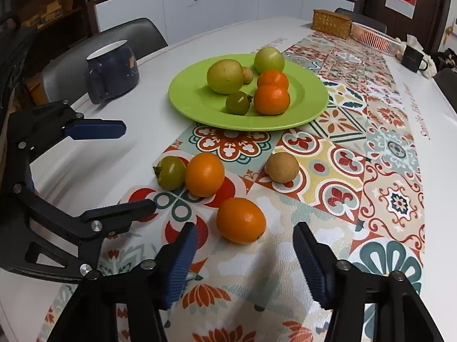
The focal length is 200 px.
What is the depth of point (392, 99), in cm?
30.9
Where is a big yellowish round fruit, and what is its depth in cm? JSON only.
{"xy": [225, 78], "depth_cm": 22.6}
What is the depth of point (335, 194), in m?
0.17
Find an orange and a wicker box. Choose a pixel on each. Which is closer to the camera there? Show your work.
Orange: pixel (241, 221), depth ~ 12.7 cm
Wicker box: pixel (332, 23), depth ~ 59.5 cm
Comparison: 12.7 < 59.5
Answer: orange
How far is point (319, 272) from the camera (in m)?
0.07
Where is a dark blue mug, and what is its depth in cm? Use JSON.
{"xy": [111, 74], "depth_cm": 23.7}
